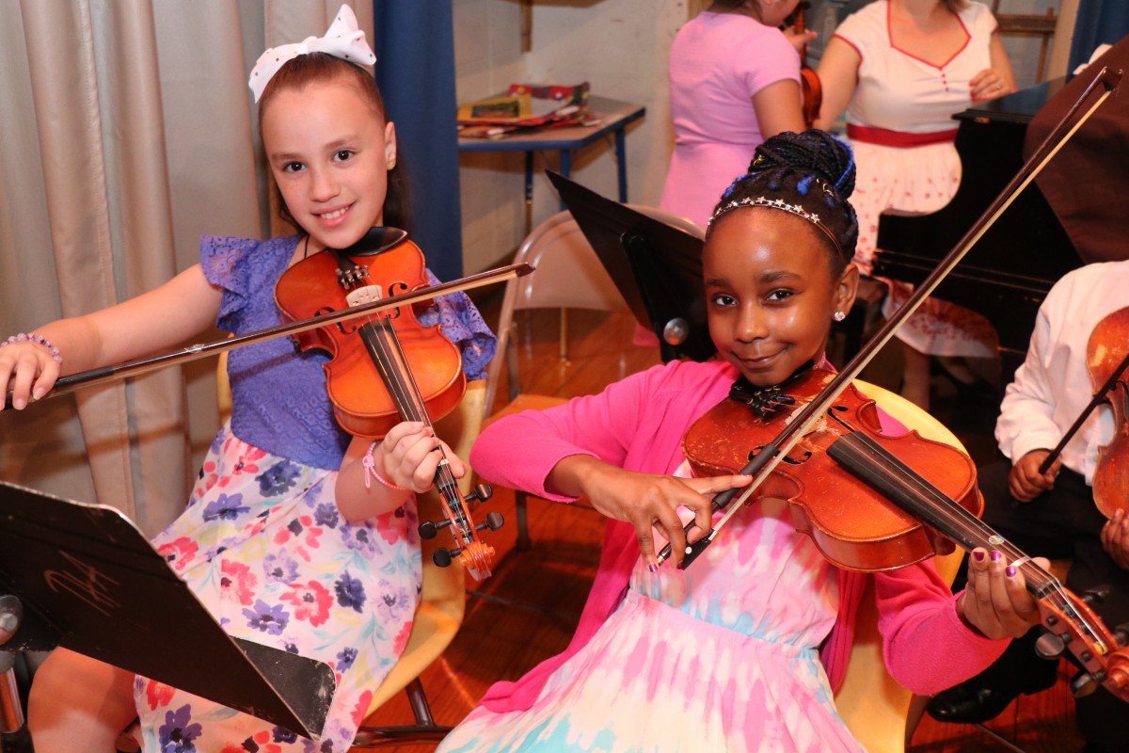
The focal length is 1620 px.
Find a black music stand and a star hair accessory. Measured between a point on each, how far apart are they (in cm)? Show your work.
Black music stand: pixel (647, 267), depth: about 234.7 cm
Star hair accessory: pixel (781, 208), depth: about 177.9 cm
Difference in the image plane: about 12.2 cm
Depth difference = 234.7 - 177.9 = 56.8 cm
Straight-line distance = sqrt(difference in the image plane^2 + depth difference^2) = sqrt(12.2^2 + 56.8^2) = 58.1 cm
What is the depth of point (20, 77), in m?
2.271
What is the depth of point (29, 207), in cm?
232.9
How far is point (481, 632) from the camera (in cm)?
282.5
